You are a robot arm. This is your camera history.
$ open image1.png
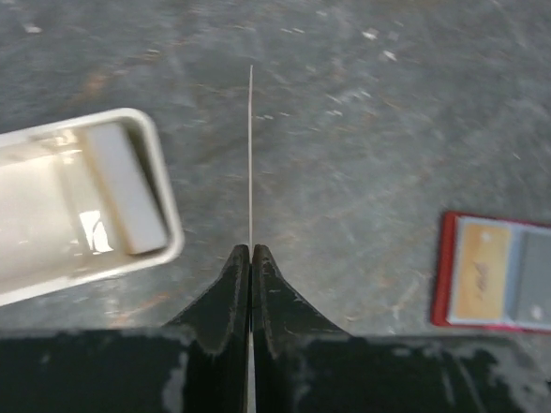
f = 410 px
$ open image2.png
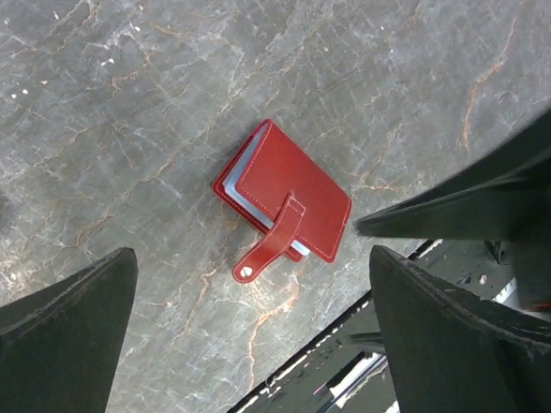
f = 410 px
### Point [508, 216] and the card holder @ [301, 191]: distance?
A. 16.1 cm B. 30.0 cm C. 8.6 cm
A

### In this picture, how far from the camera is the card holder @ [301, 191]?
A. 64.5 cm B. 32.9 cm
B

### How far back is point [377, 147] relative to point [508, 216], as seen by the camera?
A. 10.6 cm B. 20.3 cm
B

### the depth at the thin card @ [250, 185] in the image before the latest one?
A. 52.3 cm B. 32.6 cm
B

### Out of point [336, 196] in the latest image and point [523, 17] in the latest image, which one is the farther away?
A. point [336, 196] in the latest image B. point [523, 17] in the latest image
B

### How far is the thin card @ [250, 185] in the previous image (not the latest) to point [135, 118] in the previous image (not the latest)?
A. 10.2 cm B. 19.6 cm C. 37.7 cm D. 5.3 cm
A

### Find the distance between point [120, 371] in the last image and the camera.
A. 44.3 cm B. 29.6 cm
B

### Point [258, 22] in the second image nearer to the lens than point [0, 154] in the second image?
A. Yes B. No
B

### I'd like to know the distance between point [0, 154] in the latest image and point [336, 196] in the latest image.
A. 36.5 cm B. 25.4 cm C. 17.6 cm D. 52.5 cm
B

